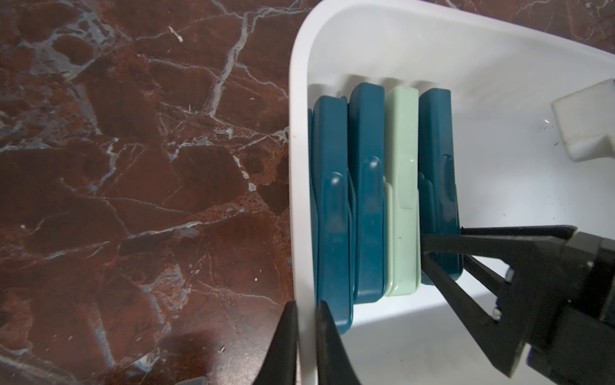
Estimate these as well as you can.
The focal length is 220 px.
the spot at (559,213) depth (cm): 25
the spot at (291,285) camera depth (cm): 16
Euclidean the spot at (291,285)–the spot at (501,113) (cm): 26
